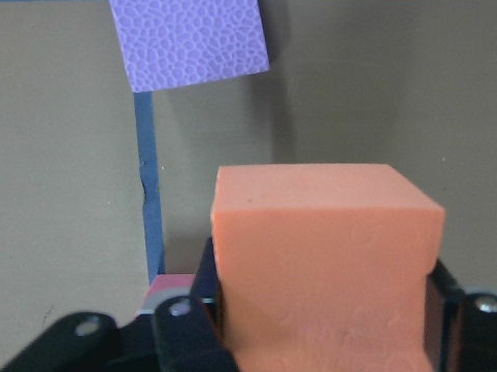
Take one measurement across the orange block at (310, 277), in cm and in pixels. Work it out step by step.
Actual span ≈ 5.4 cm
Edge pixels: (219, 277), (425, 277)
Apparent span = 425 - 219 = 206 px
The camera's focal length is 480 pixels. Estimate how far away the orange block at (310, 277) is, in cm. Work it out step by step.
Depth = focal length · actual span / apparent span = 480 · 5.4 / 206 = 12.6 cm
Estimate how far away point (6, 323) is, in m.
0.29
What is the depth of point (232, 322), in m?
0.13
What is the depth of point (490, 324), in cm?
10.1
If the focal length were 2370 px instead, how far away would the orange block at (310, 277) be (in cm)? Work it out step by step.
Depth = focal length · actual span / apparent span = 2370 · 5.4 / 206 = 62.1 cm
